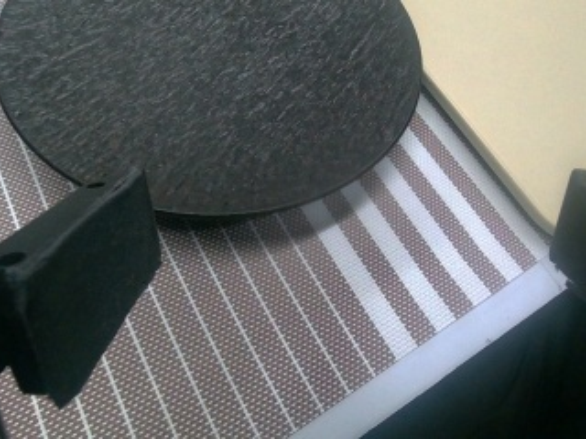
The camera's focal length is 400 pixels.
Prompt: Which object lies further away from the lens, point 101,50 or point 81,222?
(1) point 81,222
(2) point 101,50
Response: 2

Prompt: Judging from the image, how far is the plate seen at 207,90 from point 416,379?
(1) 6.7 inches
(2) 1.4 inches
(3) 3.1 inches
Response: 1

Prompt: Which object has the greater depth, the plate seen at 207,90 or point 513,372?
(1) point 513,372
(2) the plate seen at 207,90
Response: 2

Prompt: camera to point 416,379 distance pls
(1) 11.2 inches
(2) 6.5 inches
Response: 2

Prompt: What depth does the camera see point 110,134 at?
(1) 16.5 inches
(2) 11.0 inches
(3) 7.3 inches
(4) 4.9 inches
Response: 3

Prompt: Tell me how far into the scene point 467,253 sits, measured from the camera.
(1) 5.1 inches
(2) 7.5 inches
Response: 2

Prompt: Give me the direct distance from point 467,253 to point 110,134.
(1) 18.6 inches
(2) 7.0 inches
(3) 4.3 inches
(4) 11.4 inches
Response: 2

